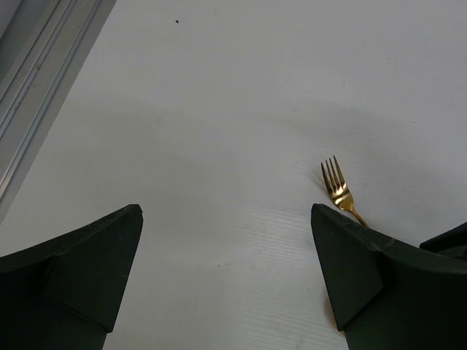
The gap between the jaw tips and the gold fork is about 19.1 cm.
